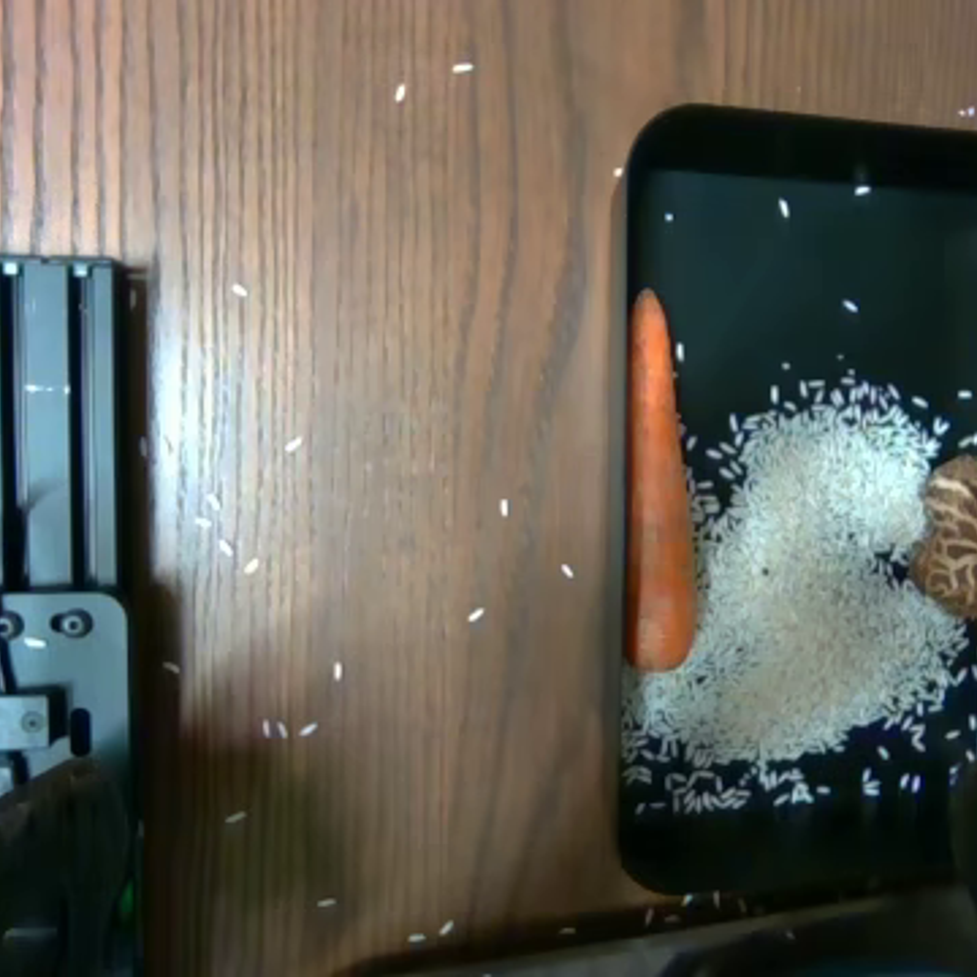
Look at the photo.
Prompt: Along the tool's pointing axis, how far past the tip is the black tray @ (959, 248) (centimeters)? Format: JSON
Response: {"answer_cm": 29.0}

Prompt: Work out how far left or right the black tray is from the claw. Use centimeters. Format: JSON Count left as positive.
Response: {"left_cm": -16.8}

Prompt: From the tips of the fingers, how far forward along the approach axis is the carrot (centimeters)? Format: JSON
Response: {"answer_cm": 20.4}

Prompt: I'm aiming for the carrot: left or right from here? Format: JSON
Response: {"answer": "right"}

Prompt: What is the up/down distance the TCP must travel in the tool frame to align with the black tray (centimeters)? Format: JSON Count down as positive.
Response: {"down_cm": -0.5}

